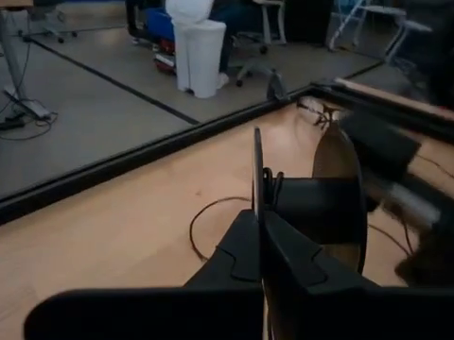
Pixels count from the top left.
> In the gripper's frame of reference, is the disc at [258, 207] up or down from the jaws' axis, and how much? Tell me briefly.
Nudge it 0.4 inches up.
